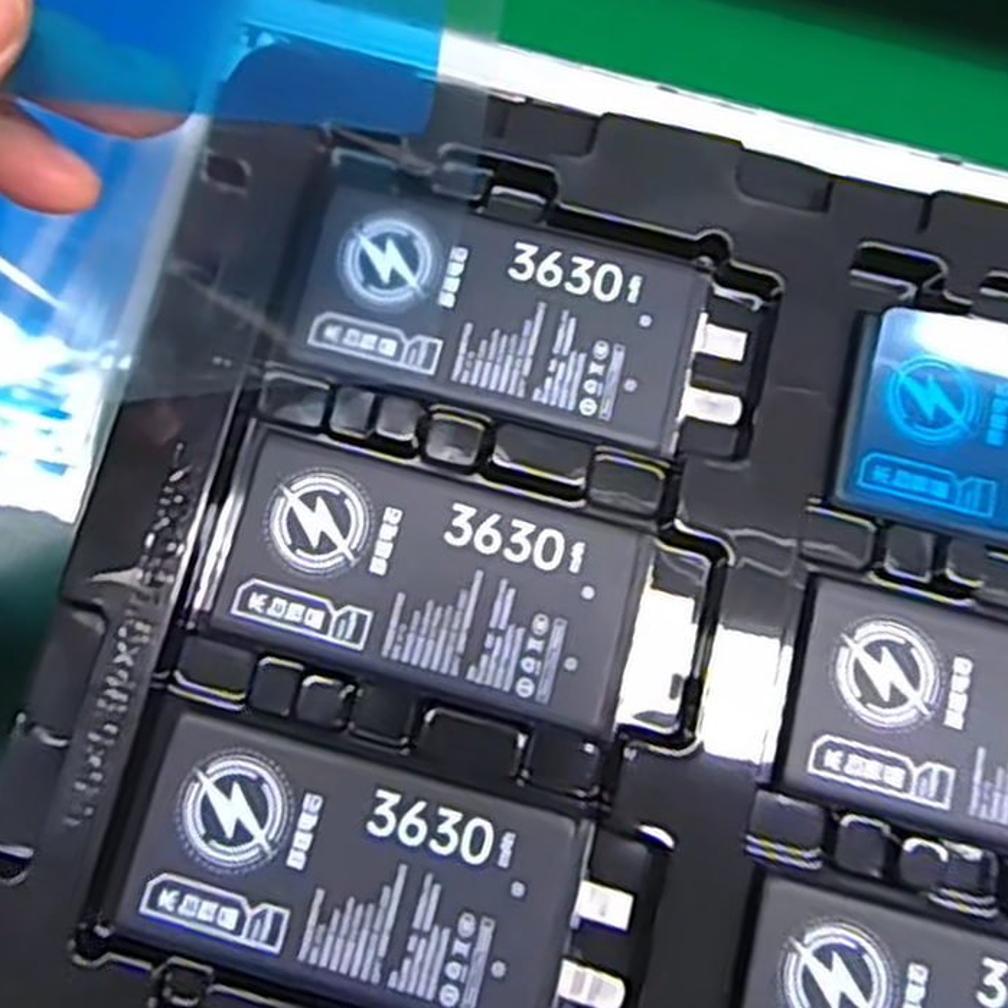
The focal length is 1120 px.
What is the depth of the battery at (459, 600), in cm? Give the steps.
Edge pixels: (210, 587), (649, 706)
Real size ≈ 9.4 cm
Apparent size = √((649 − 210)² + (706 − 587)²) = 455 px
Distance = focal length × real size / apparent size = 1120 × 9.4 / 455 = 23.1 cm
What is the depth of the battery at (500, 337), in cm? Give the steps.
Edge pixels: (309, 265), (694, 364)
Real size ≈ 8.6 cm
Apparent size = √((694 − 309)² + (364 − 265)²) = 398 px
Distance = focal length × real size / apparent size = 1120 × 8.6 / 398 = 24.2 cm
